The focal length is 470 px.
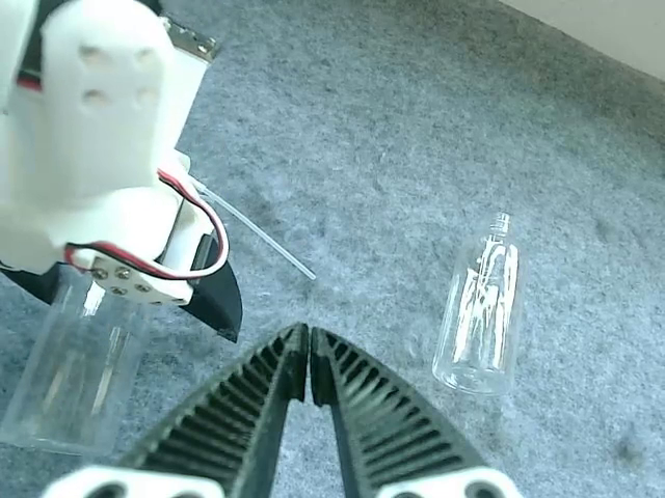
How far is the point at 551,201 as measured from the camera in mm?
350

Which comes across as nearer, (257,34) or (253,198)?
(253,198)

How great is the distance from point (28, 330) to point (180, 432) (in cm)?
17.8

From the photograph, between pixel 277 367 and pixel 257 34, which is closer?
pixel 277 367

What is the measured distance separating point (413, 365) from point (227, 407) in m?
0.182

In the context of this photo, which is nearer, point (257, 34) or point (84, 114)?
point (84, 114)

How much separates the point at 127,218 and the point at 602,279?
0.310m

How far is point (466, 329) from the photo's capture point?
28.1 cm

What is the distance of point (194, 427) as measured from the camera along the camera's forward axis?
0.088 m

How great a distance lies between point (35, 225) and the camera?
0.137m

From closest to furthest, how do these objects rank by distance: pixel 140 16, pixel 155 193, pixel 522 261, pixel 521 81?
pixel 140 16
pixel 155 193
pixel 522 261
pixel 521 81

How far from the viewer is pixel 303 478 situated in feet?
0.731

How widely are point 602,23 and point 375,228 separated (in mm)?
328

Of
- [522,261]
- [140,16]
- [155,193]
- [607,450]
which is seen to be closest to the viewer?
[140,16]

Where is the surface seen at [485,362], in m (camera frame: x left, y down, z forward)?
(-0.083, 0.066, 0.274)

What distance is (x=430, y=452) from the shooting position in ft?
0.276

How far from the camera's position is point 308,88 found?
0.335 metres

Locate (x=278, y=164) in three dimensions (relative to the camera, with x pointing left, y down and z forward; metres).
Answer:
(0.042, -0.055, 0.299)

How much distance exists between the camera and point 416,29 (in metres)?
0.397

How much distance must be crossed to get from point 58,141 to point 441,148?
10.82 inches

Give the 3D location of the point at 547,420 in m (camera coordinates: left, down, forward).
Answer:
(-0.116, 0.098, 0.269)

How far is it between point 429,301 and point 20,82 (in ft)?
0.752

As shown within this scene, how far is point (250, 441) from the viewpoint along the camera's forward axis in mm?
86
